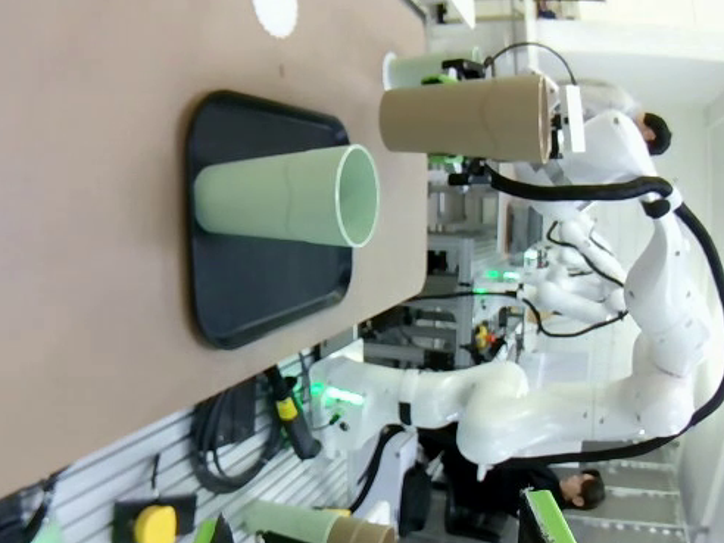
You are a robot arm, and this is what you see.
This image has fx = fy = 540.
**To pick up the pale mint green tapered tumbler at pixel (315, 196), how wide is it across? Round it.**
The pale mint green tapered tumbler at pixel (315, 196): about 7 cm.

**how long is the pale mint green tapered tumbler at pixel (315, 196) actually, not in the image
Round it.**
It measures roughly 17 cm.

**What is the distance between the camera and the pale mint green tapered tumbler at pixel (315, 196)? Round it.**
41 cm from the camera.

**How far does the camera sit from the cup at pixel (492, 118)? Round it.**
The camera is 46 cm from the cup at pixel (492, 118).

